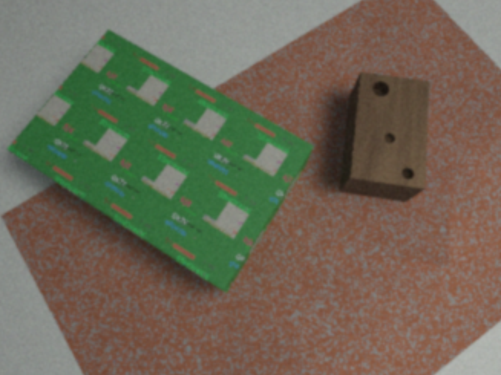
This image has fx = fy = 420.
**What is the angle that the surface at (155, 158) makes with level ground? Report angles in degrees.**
~0 degrees

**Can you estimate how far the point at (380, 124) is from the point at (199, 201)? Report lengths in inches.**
~6 inches

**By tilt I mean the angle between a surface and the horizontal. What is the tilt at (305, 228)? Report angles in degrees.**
~0 degrees

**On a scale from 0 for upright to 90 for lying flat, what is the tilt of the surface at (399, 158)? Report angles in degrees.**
~90 degrees

